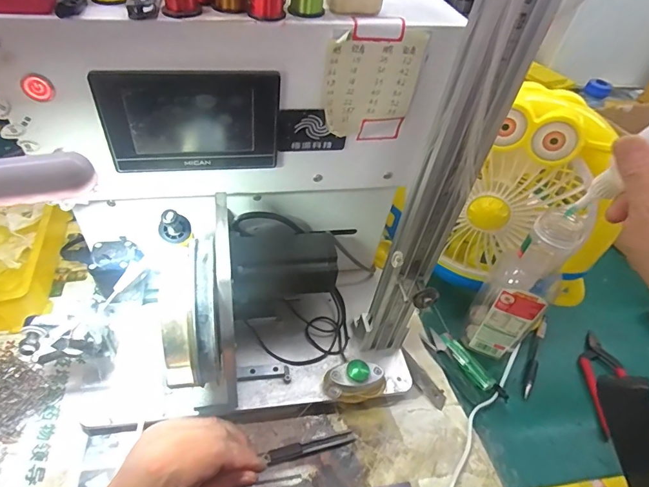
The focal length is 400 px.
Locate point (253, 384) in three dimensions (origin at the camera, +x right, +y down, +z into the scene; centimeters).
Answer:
(-7.7, 15.0, 42.6)

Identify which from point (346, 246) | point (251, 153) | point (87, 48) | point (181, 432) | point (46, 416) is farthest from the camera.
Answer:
point (346, 246)

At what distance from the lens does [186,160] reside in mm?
334

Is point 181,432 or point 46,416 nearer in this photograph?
point 181,432

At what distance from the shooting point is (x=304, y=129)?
342 millimetres

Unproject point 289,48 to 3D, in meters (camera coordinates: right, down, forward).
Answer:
(-0.026, -0.142, 0.293)

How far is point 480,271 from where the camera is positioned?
51.5 cm

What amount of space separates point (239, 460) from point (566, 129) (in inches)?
16.00

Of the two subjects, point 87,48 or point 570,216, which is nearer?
point 87,48

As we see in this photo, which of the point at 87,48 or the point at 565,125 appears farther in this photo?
the point at 565,125

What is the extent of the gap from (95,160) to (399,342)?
36.4cm

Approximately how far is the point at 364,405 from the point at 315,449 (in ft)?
0.233

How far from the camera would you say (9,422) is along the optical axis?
14.85 inches

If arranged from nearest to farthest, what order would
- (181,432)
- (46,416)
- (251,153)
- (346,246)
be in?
(181,432) < (251,153) < (46,416) < (346,246)

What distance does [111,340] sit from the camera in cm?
39.0

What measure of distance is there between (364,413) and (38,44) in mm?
435

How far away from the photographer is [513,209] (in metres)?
0.466

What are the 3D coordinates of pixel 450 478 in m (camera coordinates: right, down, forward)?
(0.118, 0.223, 0.396)

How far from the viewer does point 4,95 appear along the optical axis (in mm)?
270

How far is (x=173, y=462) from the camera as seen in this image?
27.7cm

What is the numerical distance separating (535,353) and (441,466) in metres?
0.204

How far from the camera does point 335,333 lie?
479 mm

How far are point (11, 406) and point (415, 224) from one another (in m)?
0.436
